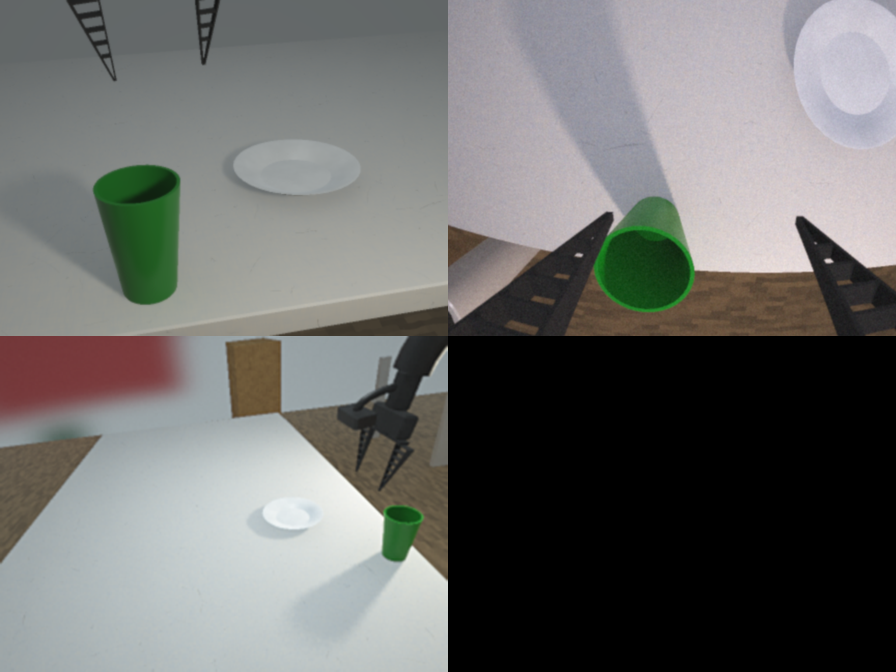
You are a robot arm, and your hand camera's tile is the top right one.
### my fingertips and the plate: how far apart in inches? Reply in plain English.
approx 10.4 inches

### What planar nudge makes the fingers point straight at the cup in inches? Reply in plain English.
Move 2.2 inches left and 4.6 inches down to align with the cup.

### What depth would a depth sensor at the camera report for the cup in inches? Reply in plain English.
Approximately 10.7 inches.

